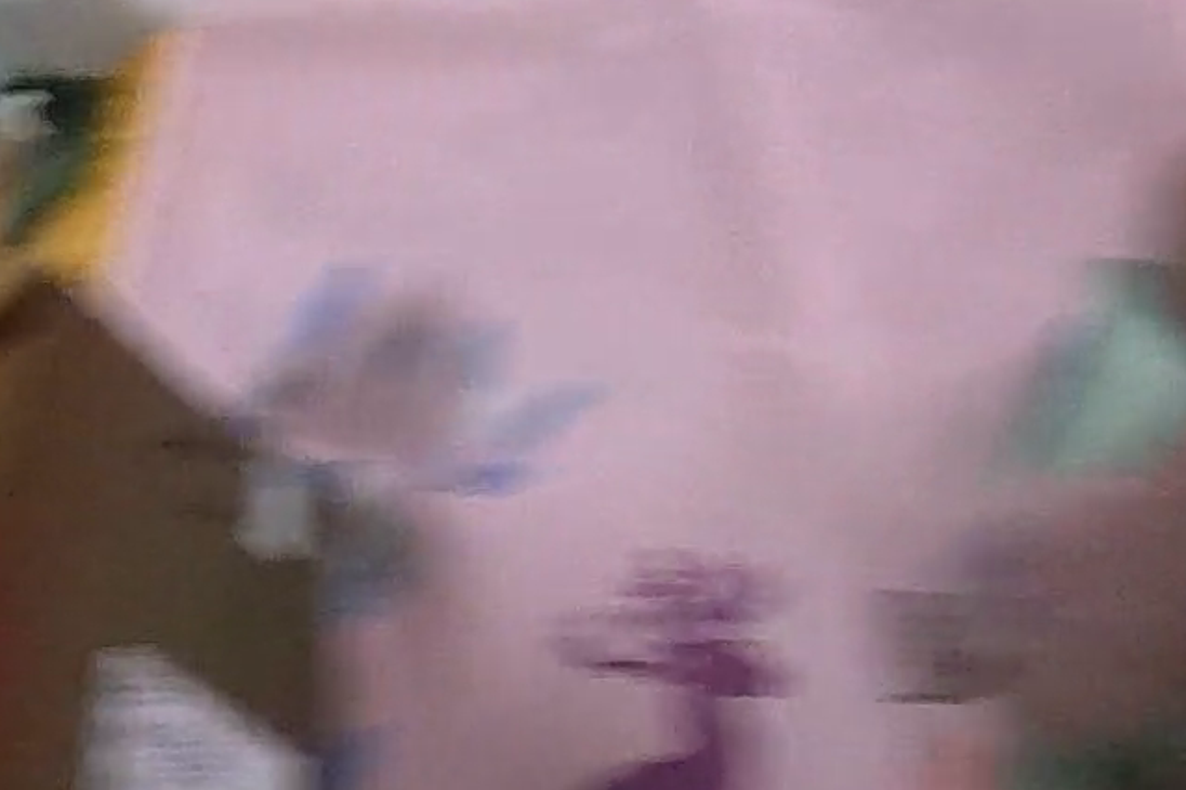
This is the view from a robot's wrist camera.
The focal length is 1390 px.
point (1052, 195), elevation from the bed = 0.0 inches.
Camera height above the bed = 8.4 inches.
